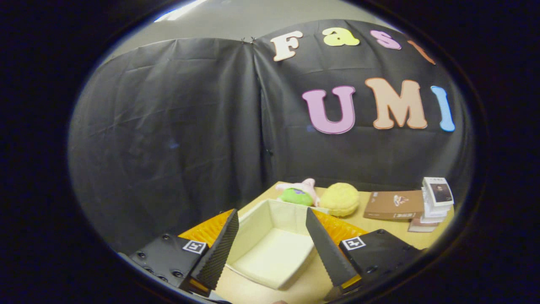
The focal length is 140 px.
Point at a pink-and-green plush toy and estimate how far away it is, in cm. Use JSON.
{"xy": [297, 193], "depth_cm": 51.2}
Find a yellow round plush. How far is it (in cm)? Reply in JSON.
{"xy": [340, 199], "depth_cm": 43.1}
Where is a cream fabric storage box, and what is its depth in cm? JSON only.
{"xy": [270, 249], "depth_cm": 33.3}
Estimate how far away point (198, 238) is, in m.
0.077
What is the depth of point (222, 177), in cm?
77.5
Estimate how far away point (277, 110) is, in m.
0.866
